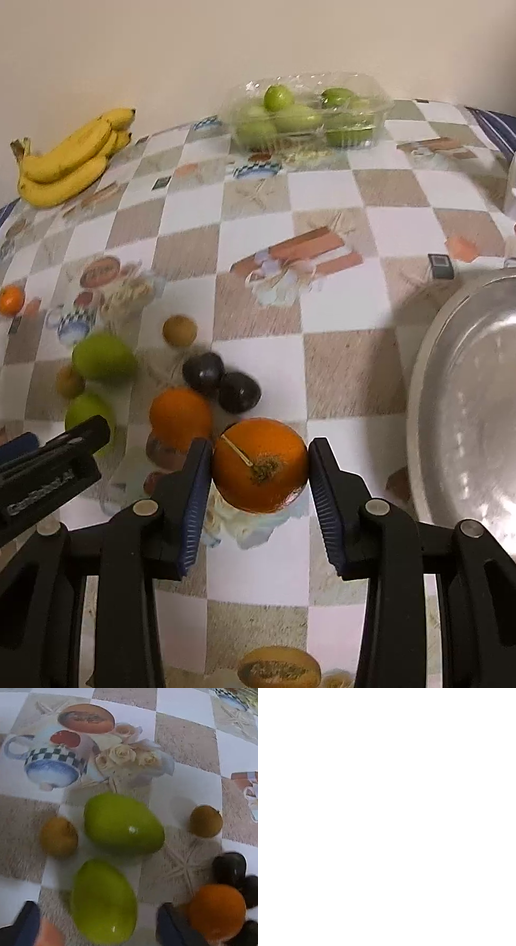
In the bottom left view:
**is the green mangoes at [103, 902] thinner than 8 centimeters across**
yes

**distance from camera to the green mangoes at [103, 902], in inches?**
The depth is 5.0 inches.

